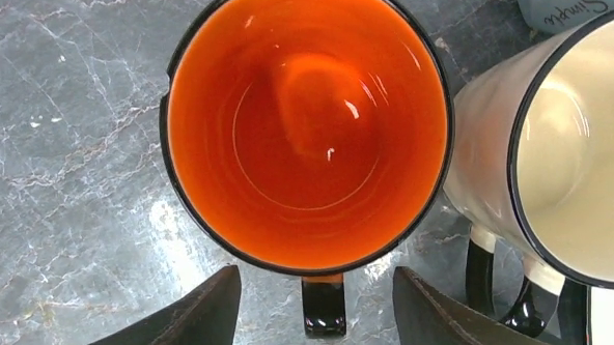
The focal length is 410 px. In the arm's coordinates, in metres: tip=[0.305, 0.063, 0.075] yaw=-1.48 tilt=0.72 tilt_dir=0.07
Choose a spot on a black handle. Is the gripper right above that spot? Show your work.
Black handle: at (325, 312)
Where the gripper would land: (316, 275)
Offset right in the picture ≈ 0.003 m
Offset up in the picture ≈ -0.011 m
Picture right, in the arm's axes = (cos(yaw), sin(yaw)) = (cos(-1.48), sin(-1.48)) = (0.091, -0.996)
Picture up, in the arm's axes = (-sin(yaw), cos(yaw)) = (0.996, 0.091)
Move = offset right × picture right + offset up × picture up = 0.003 × (0.091, -0.996) + (-0.011) × (0.996, 0.091) = (-0.011, -0.004) m
New position = tip + move = (0.305, 0.063) + (-0.011, -0.004) = (0.294, 0.059) m
Distance to move = √((-0.011)² + (-0.004)²) = 0.012 m
Lined up (within 0.02 m)? 0.012 < 0.02, so yes
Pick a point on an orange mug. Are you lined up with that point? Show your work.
Orange mug: at (306, 110)
Where the gripper would land: (316, 275)
Offset right in the picture ≈ -0.003 m
Offset up in the picture ≈ 0.066 m
Picture right, in the arm's axes = (cos(yaw), sin(yaw)) = (cos(-1.48), sin(-1.48)) = (0.091, -0.996)
Picture up, in the arm's axes = (-sin(yaw), cos(yaw)) = (0.996, 0.091)
Move = offset right × picture right + offset up × picture up = -0.003 × (0.091, -0.996) + 0.066 × (0.996, 0.091) = (0.065, 0.009) m
New position = tip + move = (0.305, 0.063) + (0.065, 0.009) = (0.370, 0.072) m
Distance to move = √(0.065² + 0.009²) = 0.066 m
Lined up (within 0.02 m)? 0.066 ≥ 0.02, so no
